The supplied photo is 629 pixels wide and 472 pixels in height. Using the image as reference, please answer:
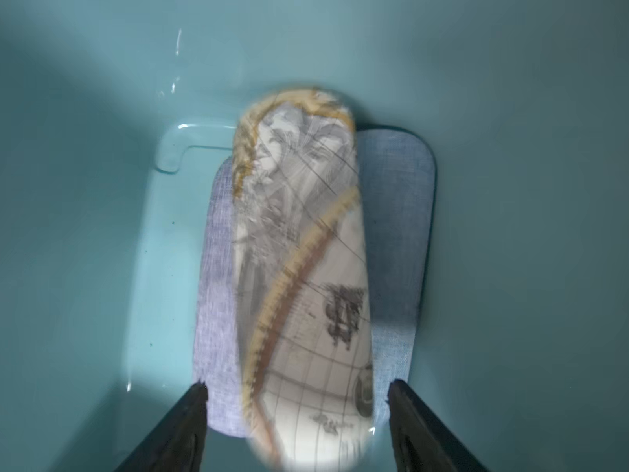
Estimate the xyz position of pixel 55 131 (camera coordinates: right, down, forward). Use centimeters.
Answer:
(-12.0, -4.5, 11.5)

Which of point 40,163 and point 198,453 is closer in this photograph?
point 198,453

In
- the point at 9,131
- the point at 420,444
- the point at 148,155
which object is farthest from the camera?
the point at 148,155

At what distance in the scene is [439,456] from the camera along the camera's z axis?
0.063 metres

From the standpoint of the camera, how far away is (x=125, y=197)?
0.556 ft

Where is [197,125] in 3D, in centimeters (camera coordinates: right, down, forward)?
(-8.4, -7.3, 18.5)

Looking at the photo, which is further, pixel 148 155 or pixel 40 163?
pixel 148 155

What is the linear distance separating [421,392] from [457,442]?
115 millimetres

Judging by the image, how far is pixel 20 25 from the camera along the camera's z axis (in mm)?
93

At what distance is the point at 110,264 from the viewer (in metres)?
0.168

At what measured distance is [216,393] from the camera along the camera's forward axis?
0.181 m

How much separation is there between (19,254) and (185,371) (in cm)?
12.3

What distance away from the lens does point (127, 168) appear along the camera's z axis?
166 mm

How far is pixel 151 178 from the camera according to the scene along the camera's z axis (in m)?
0.188

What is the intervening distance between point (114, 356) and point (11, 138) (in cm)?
15.1

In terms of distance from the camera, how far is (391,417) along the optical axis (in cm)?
9.2

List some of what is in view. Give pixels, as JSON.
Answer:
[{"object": "lavender case", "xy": [215, 286]}, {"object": "map-print glasses case", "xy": [303, 266]}, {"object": "blue-grey case", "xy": [397, 245]}]

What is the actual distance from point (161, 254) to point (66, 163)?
82 mm
